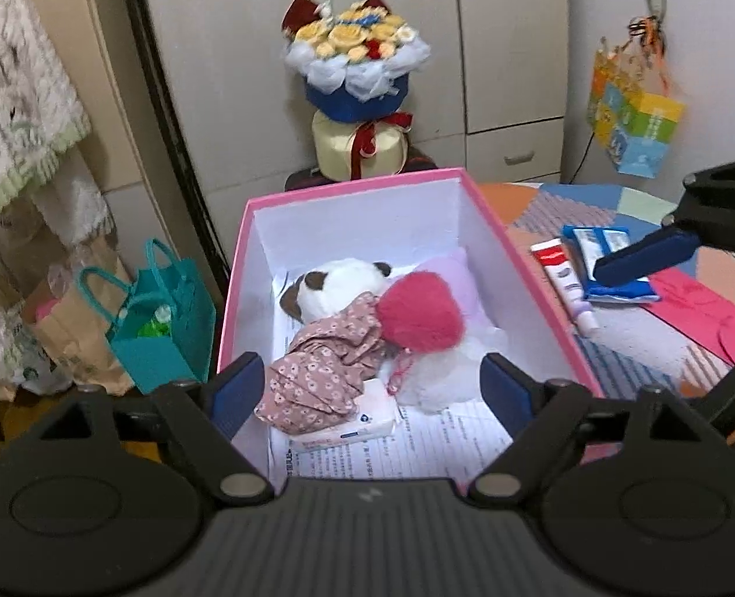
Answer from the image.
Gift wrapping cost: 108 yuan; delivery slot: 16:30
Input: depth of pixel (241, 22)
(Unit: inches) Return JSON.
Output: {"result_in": 30.7}
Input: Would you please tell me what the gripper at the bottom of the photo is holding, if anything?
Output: The gripper does not appear to be holding anything.
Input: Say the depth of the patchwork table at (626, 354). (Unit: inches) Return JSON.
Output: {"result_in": 13.7}
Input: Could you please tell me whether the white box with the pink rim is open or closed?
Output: Open at the top
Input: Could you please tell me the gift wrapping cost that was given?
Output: The gift wrapping cost is 108 yuan.
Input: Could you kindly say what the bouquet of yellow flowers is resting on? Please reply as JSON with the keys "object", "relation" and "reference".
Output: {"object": "bouquet of yellow flowers", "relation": "on", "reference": "round cream box with a red ribbon"}
